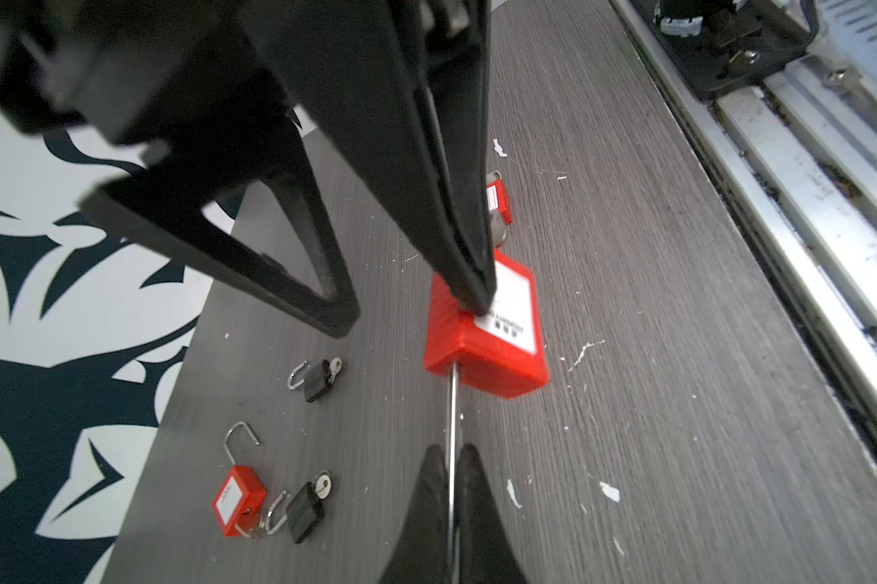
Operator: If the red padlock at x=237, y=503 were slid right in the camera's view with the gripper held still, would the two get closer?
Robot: yes
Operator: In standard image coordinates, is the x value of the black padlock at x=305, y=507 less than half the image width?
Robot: yes
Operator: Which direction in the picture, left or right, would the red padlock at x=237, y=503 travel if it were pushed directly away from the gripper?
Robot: left
